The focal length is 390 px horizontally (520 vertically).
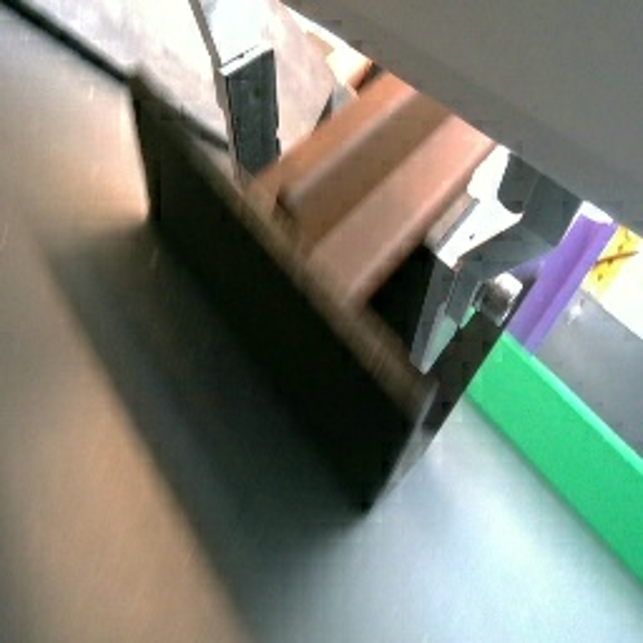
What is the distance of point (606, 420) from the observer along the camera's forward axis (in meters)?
0.491

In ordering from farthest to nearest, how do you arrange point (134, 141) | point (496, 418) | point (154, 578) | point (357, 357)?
point (496, 418), point (134, 141), point (357, 357), point (154, 578)

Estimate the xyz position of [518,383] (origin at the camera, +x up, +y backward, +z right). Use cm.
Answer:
(-3.7, -31.2, 16.4)

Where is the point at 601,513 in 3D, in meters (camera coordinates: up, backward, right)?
(-0.105, -0.284, 0.210)

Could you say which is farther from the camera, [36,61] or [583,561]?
[583,561]

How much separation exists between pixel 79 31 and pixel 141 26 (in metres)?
0.060

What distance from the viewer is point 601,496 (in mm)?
284

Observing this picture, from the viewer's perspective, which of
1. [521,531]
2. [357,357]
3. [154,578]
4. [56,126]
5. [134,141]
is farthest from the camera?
[134,141]

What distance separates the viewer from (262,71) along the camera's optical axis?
14.4 cm

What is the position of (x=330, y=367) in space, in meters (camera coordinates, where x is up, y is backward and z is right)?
(-0.009, -0.096, 0.004)

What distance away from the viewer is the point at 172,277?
5.34 inches

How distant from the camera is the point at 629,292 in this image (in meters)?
0.552

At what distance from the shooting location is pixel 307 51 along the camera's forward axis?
583mm

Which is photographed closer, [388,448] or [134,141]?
[388,448]

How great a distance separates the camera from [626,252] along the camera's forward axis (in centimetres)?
54.6

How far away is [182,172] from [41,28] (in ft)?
0.705

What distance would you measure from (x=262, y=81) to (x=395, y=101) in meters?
0.049

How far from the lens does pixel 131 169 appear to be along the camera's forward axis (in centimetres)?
18.3

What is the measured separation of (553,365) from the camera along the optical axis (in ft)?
1.716

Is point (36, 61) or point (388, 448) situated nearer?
point (388, 448)

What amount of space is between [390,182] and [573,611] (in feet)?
0.504

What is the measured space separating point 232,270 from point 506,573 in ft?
0.425
